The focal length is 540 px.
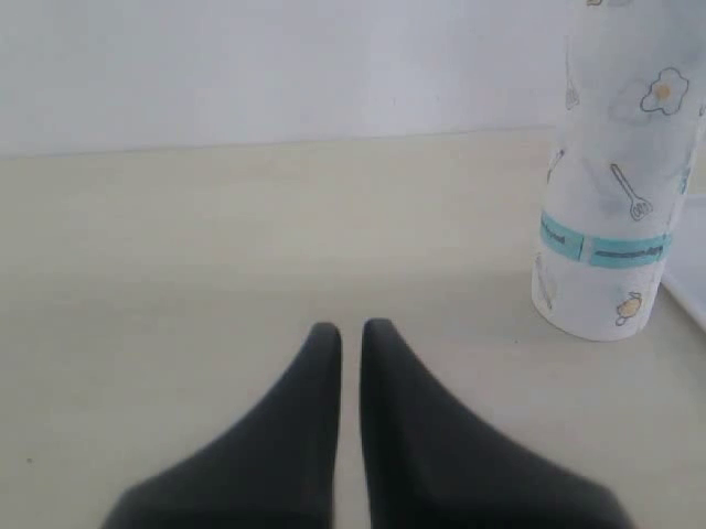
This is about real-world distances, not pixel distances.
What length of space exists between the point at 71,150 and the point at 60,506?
1.629ft

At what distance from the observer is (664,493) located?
27.6 centimetres

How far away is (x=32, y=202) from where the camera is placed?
578 mm

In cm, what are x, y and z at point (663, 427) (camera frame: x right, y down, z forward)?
(17.6, 10.5, 30.9)

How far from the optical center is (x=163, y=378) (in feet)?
1.182

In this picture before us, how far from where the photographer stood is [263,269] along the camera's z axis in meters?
0.457

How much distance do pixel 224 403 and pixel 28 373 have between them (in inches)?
5.64

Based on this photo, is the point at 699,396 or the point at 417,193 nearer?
the point at 699,396

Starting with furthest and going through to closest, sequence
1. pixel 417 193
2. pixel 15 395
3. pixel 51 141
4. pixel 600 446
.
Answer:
pixel 51 141 → pixel 417 193 → pixel 15 395 → pixel 600 446

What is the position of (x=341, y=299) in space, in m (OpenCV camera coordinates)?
(-0.007, 0.046, 0.418)

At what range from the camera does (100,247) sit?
49.9 cm

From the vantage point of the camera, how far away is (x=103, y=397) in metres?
0.349

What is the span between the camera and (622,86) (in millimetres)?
287

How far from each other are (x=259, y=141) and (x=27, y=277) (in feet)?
1.010

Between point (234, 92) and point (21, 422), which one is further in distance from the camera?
point (234, 92)

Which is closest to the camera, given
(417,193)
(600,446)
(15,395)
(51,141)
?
(600,446)

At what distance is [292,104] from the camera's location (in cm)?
65.1

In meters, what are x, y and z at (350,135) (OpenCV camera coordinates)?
(0.000, -0.131, 0.677)

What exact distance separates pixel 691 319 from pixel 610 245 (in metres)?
0.105

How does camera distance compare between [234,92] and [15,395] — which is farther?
[234,92]

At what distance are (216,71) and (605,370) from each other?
50.2 centimetres

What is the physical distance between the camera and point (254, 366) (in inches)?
14.35

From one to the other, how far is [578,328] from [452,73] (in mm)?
374
